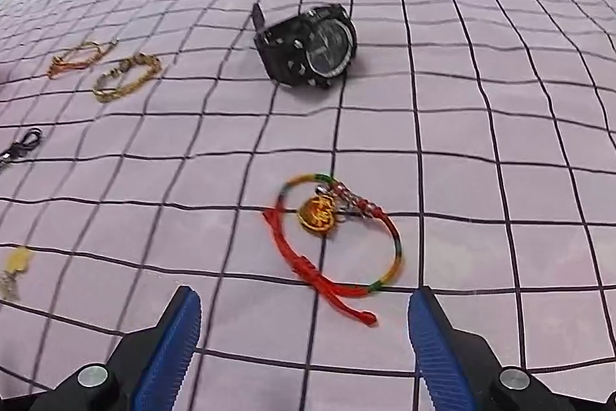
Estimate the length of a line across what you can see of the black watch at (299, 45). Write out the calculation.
True span ≈ 6.9 cm
Endpoints: (255, 46), (358, 45)
Span in the image = √((358 - 255)² + (46 - 45)²) = 103 px
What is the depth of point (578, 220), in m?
0.185
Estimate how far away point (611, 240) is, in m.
0.173
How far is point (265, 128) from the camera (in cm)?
25.3
